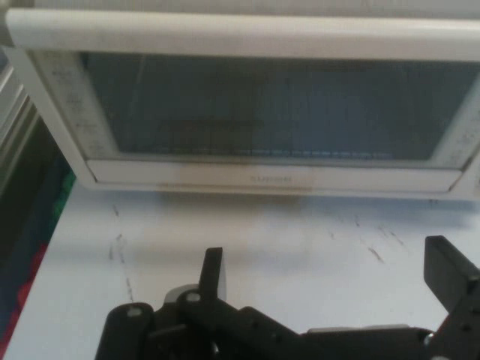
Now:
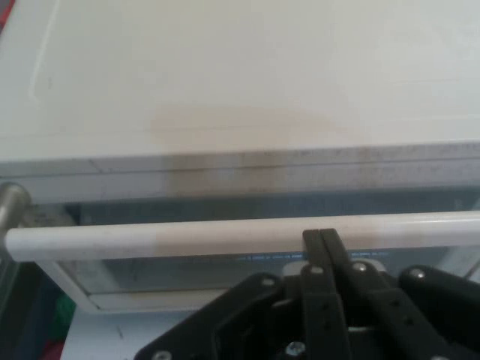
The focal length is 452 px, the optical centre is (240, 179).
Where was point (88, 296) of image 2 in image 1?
[86, 162]
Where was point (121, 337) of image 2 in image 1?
[117, 217]
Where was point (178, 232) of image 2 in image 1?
[180, 20]
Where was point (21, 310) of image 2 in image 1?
[18, 204]
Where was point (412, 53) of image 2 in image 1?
out of view
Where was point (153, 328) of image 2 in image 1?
[149, 210]
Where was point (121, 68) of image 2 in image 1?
out of view
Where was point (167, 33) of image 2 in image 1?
out of view
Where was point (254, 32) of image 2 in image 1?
out of view
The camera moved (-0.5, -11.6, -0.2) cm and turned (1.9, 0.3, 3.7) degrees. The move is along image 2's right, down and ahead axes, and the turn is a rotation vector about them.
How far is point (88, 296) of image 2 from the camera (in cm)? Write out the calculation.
In image 1: (86, 162)
Lens distortion: small
Without the rotation = (86, 162) rotated by (-1.9, -0.3, -3.7) degrees = (83, 187)
Parallax in y = 187 - 296 = -109 px
Pixels from centre = 187 - 179 = 8 px
Depth = (focal length · move down - pixels from centre · move ahead) / parallax = (452 · (-11.6) - 8 · (-0.2)) / (-109) = (-5243.2 - (-1.6)) / (-109) = -5241.6 / (-109) = 48.1 cm
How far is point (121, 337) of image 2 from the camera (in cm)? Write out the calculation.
In image 1: (117, 217)
Lens distortion: small
Without the rotation = (117, 217) rotated by (-1.9, -0.3, -3.7) degrees = (117, 240)
Parallax in y = 240 - 337 = -97 px
Pixels from centre = 240 - 179 = 61 px
Depth = (focal length · move down - pixels from centre · move ahead) / parallax = (452 · (-11.6) - 61 · (-0.2)) / (-97) = (-5243.2 - (-12.2)) / (-97) = -5231 / (-97) = 53.9 cm
